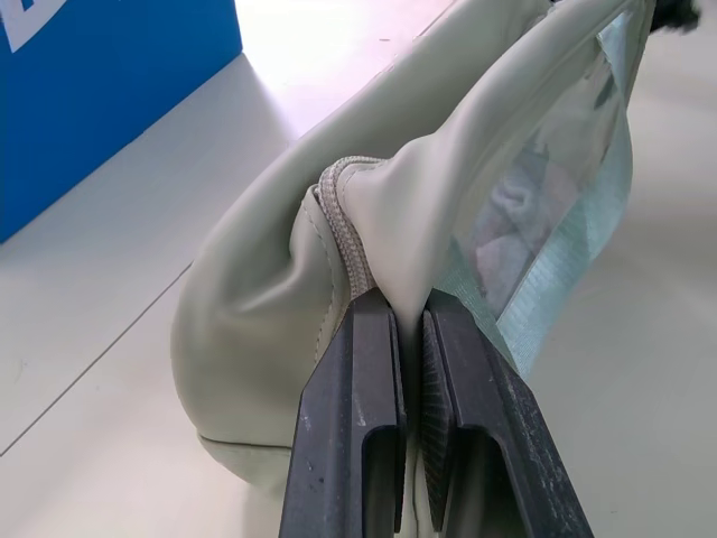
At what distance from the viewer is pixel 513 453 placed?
0.190ft

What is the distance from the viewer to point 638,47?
0.629 ft

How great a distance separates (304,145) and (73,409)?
19.8 centimetres

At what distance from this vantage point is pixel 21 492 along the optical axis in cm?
19.8

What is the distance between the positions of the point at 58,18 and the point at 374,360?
0.334m

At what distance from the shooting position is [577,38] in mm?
116

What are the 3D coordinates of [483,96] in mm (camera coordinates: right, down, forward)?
(28, -39, 98)

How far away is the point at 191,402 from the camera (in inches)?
4.32

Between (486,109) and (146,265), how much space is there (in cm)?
25.1

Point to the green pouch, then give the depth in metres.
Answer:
(280,303), 0.096 metres

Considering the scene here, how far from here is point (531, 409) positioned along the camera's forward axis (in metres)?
0.064

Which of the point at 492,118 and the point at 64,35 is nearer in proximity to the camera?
the point at 492,118

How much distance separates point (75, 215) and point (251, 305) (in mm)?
287

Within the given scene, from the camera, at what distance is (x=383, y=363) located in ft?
0.222

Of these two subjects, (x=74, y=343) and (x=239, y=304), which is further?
(x=74, y=343)

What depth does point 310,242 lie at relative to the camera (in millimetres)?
95

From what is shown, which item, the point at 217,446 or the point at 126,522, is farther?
the point at 126,522

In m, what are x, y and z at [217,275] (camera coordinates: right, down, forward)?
(-0.030, 0.001, 0.095)
